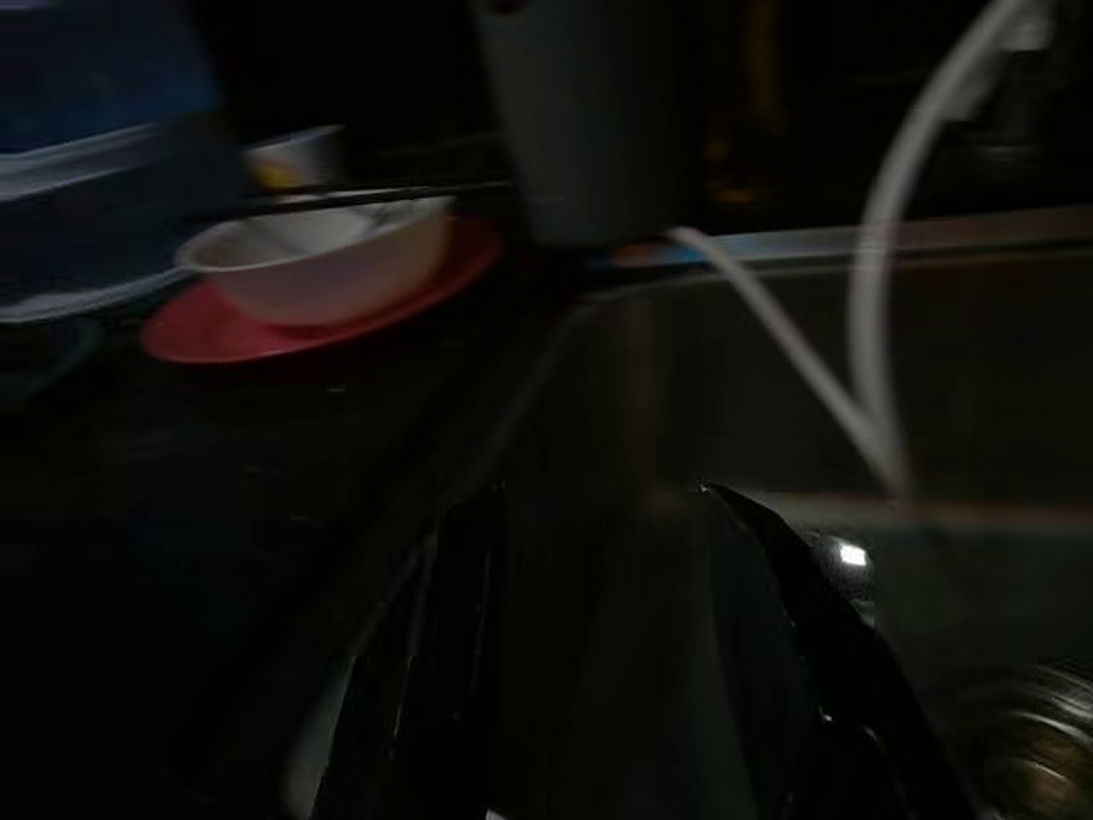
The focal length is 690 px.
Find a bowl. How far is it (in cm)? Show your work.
Pixel: (335, 265)
Edge pixels: (211, 279), (443, 254)
Apparent size = √((443 - 211)² + (279 - 254)²) = 233 px
Actual size ≈ 12.3 cm
Depth = focal length × actual size / apparent size = 690 × 12.3 / 233 = 36.4 cm
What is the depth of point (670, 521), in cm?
50.4
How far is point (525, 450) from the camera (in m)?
0.348
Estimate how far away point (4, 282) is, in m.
0.504
